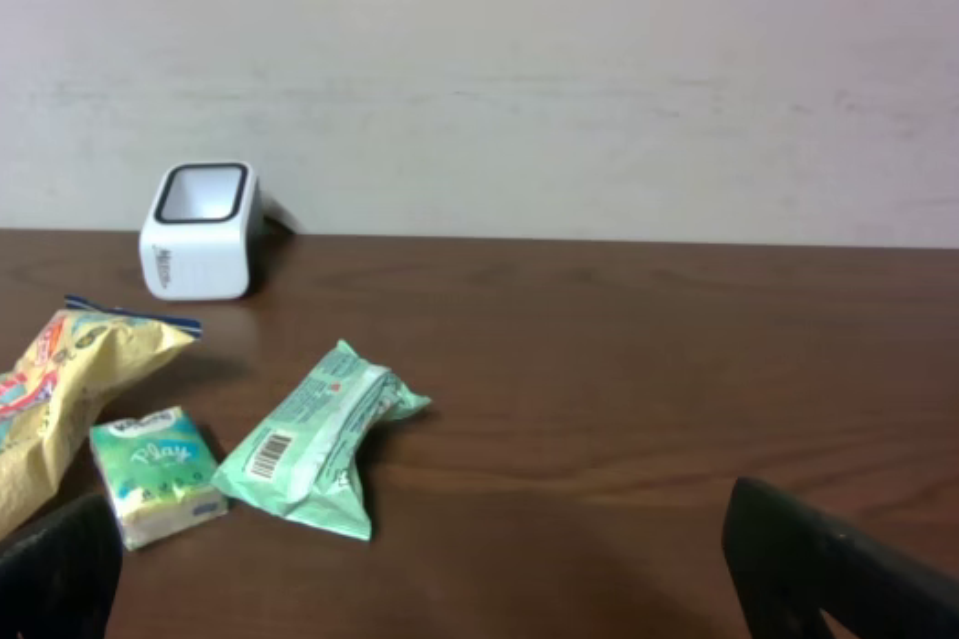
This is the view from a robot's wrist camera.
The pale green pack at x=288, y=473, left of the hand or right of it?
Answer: Going by the photo, left.
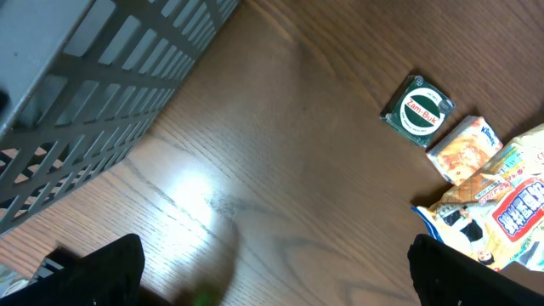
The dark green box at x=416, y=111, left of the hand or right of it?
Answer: Going by the photo, right.
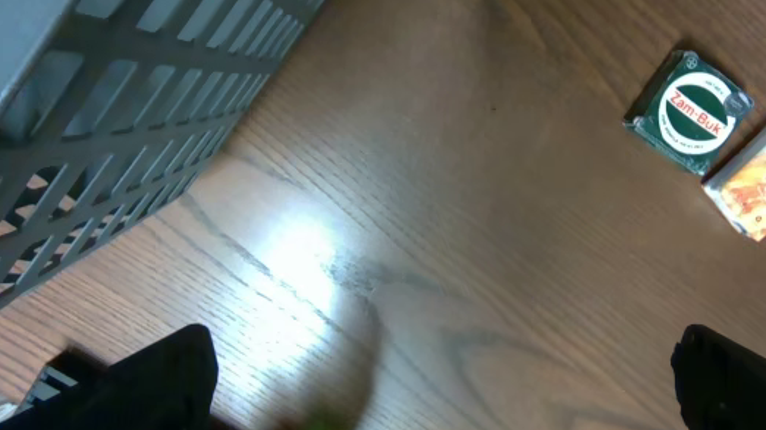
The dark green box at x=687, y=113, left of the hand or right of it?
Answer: Going by the photo, right.
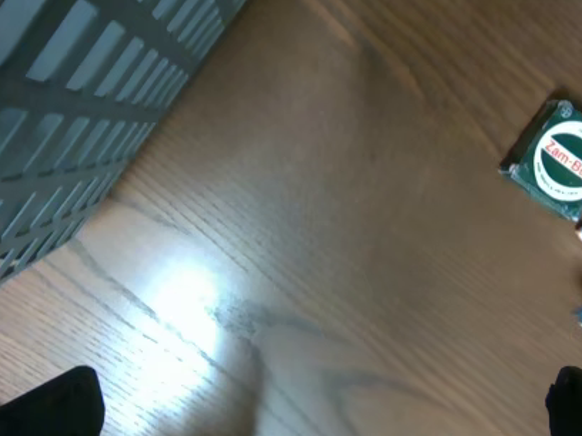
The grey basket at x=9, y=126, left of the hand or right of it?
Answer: Going by the photo, left.
